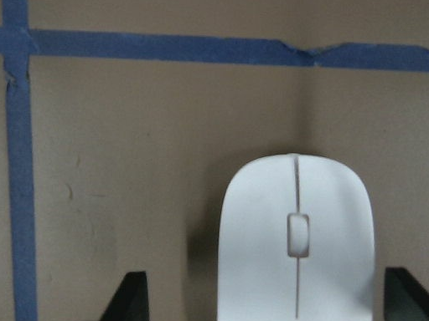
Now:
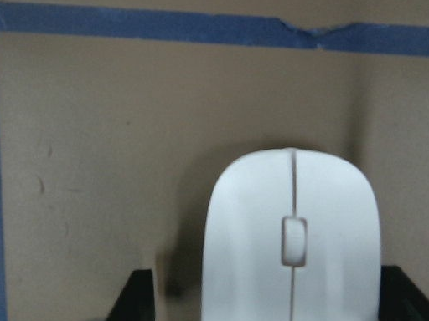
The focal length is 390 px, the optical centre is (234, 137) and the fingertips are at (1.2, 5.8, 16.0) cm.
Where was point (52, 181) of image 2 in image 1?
[80, 188]
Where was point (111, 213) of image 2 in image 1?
[133, 215]
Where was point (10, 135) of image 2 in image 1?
[42, 147]
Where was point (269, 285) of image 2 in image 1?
[278, 274]
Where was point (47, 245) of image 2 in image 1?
[75, 245]
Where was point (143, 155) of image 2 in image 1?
[162, 163]
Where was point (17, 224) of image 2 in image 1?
[48, 227]
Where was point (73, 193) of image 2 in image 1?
[99, 198]
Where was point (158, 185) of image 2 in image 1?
[176, 189]
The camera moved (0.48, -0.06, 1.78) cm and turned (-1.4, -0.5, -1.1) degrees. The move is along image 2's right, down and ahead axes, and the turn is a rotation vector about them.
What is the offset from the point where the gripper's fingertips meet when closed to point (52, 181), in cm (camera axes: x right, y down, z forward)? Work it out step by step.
In image 1: (80, 188)
Lens distortion: small
Without the rotation = (80, 188) rotated by (1.4, 0.5, 1.1) degrees = (83, 175)
Parallax in x = 83 − 52 = 31 px
Pixels from centre = 83 − 234 = -151 px
Depth = (focal length × move right − pixels from centre × move ahead) / parallax = (390 × 0.48 − (-151) × 1.78) / 31 = (187.2 − (-268.78)) / 31 = 455.98 / 31 = 14.7 cm
Right of the camera = (x − centre x) × depth / focal length = (52 − 234) × 14.7 / 390 = -6.9 cm
Down from the camera = (y − centre y) × depth / focal length = (181 − 137) × 14.7 / 390 = 1.7 cm
From the fingertips = (right, down, depth) − fingertips = (-6.9, 1.7, 14.7) − (1.2, 5.8, 16.0) = (-8.1, -4.1, -1.3) cm
Would the fingertips close on that exact spot? no
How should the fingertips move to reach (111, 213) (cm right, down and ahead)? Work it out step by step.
In image 1: (133, 215)
Lens distortion: small
Without the rotation = (133, 215) rotated by (1.4, 0.5, 1.1) degrees = (136, 203)
Parallax in x = 136 − 111 = 25 px
Pixels from centre = 136 − 234 = -98 px
Depth = (focal length × move right − pixels from centre × move ahead) / parallax = (390 × 0.48 − (-98) × 1.78) / 25 = (187.2 − (-174.44)) / 25 = 361.64 / 25 = 14.5 cm
Right of the camera = (x − centre x) × depth / focal length = (111 − 234) × 14.5 / 390 = -4.6 cm
Down from the camera = (y − centre y) × depth / focal length = (213 − 137) × 14.5 / 390 = 2.8 cm
From the fingertips = (right, down, depth) − fingertips = (-4.6, 2.8, 14.5) − (1.2, 5.8, 16.0) = (-5.8, -3.0, -1.5) cm
Would the fingertips close on that exact spot? no
